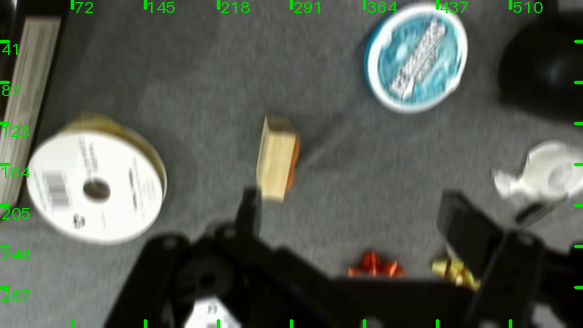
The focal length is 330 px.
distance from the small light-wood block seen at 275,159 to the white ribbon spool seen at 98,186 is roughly 15.1 cm
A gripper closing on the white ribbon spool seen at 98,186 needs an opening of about 10.3 cm.
